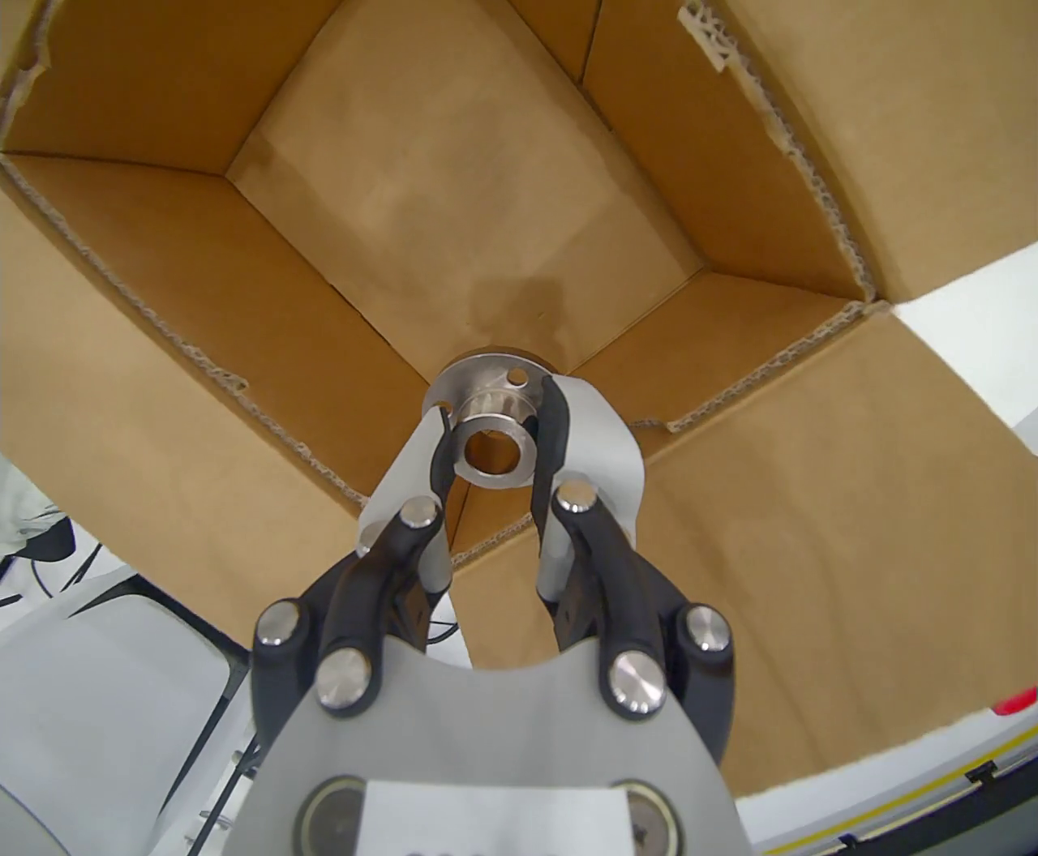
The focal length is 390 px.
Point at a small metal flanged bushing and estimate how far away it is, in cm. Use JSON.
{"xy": [488, 393], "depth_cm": 12.0}
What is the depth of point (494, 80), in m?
0.234
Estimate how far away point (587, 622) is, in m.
0.072
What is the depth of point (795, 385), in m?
0.142
